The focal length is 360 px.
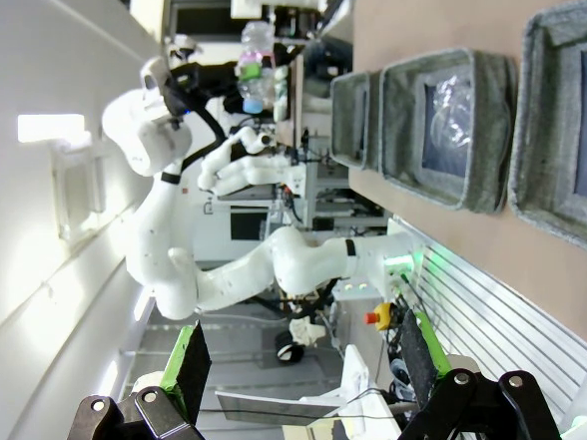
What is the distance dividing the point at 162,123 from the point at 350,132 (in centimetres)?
55.2

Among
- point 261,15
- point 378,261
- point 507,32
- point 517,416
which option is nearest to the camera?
point 517,416

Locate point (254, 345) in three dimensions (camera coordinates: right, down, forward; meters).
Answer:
(-0.476, 1.513, 4.212)

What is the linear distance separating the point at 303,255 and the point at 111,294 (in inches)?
122.81

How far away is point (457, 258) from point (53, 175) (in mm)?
2744

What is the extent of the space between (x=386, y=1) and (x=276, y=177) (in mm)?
1891

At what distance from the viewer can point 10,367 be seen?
1.487 meters

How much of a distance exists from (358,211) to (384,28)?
2056mm

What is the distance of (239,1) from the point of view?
4.571 meters

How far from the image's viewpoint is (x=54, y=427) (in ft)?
5.805

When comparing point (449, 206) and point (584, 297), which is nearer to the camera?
point (584, 297)

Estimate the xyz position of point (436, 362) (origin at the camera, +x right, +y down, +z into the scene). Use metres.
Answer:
(0.044, 0.044, 0.101)

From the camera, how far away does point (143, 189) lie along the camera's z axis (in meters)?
4.793

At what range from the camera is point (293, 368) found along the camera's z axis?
152.58 inches

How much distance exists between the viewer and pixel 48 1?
2035 millimetres

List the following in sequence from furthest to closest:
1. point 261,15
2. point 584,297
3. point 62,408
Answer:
point 261,15 → point 62,408 → point 584,297

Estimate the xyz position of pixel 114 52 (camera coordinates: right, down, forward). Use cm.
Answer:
(-212.3, -200.9, 366.3)

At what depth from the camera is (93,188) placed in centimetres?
313.4

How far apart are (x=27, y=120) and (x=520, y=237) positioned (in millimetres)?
2717

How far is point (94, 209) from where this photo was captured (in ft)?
10.211

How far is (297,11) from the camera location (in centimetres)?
479.5

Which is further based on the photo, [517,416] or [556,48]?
[556,48]

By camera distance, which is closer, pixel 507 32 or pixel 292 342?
pixel 507 32
